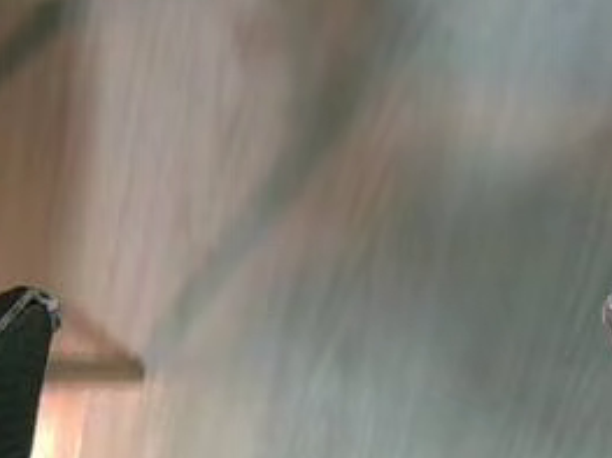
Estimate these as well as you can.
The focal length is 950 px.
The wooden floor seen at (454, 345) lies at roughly 71.9 cm from the camera.
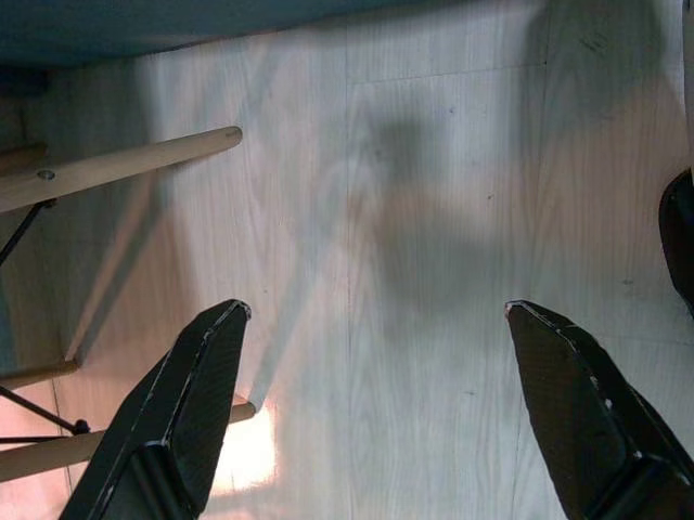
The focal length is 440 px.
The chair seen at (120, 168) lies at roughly 45.0 cm from the camera.
